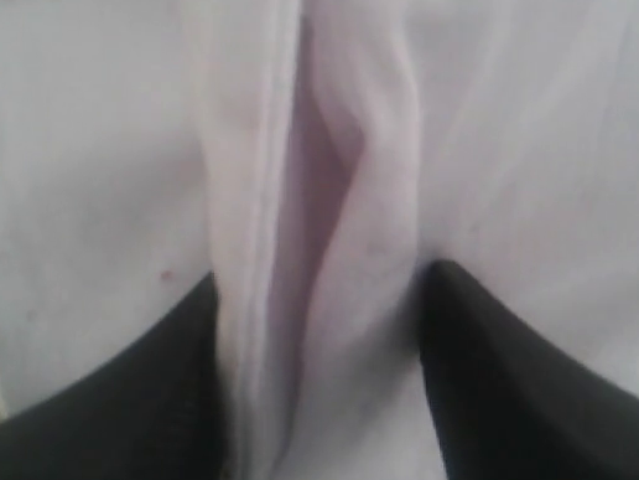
Guess how far the spot at pixel (425, 34) is from the lens. about 12.4 cm
Depth reading at the spot at pixel (388, 206)? about 12.9 cm
Calculate the distance from the spot at pixel (11, 149) to the spot at pixel (388, 206). about 7.8 cm
how far away is the spot at pixel (119, 408) from the camera in this shot about 7.2 cm
Along the viewing direction, how far away is the spot at pixel (74, 52)? about 12.2 cm
Which is the more faraway one, the spot at pixel (121, 55) or the spot at pixel (150, 463)? the spot at pixel (121, 55)
The spot at pixel (11, 149): less than 5 cm from camera? (Y/N) N
